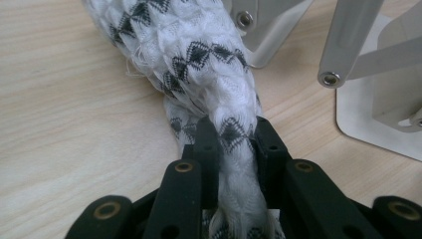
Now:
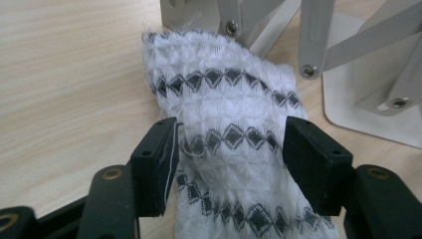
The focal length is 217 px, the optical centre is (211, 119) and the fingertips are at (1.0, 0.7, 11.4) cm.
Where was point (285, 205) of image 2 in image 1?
out of view
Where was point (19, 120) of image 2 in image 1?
out of view
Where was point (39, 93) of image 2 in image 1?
[9, 80]
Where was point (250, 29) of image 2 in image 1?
[267, 23]
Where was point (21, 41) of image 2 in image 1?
out of view
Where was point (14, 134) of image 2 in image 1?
out of view
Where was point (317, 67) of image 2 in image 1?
[342, 75]
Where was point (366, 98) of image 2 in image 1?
[388, 112]
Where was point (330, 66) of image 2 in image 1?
[357, 75]
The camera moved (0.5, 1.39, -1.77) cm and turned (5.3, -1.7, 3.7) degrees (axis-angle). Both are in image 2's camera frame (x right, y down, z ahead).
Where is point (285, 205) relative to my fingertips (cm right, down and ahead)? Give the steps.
Match in image 1: out of view, so can't triangulate
Estimated depth ≈ 8.4 cm
Right of the camera = (x - centre x) · depth / focal length = (285 - 211) · 8.4 / 217 = 2.9 cm
Down from the camera = (y - centre y) · depth / focal length = (205 - 119) · 8.4 / 217 = 3.3 cm
From the fingertips = (right, down, depth) - fingertips = (2.9, 3.3, 8.4) - (1.0, 0.7, 11.4) = (1.9, 2.6, -3.0) cm
Between the fingers? maybe
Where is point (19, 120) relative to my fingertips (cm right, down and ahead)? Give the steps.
Match in image 1: out of view, so can't triangulate
Estimated depth ≈ 12.7 cm
Right of the camera ≈ -11.4 cm
Down from the camera ≈ 0.1 cm
From the fingertips = (right, down, depth) - fingertips = (-11.4, 0.1, 12.7) - (1.0, 0.7, 11.4) = (-12.4, -0.6, 1.3) cm
Between the fingers? no
